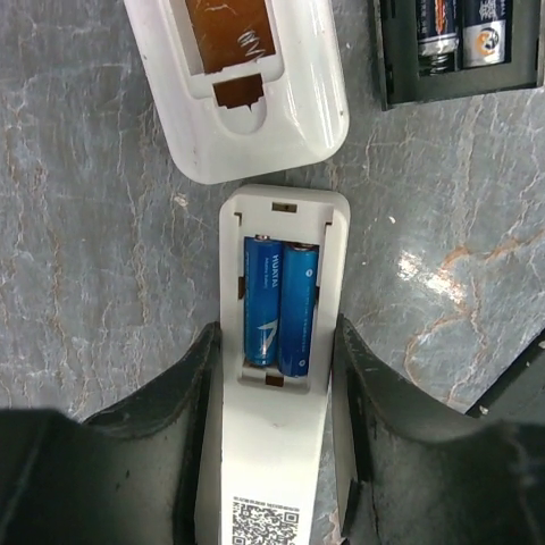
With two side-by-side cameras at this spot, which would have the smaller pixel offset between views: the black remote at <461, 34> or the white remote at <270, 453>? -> the white remote
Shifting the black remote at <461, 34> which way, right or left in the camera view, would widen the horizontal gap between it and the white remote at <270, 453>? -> right
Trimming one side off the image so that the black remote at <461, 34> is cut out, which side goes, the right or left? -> right
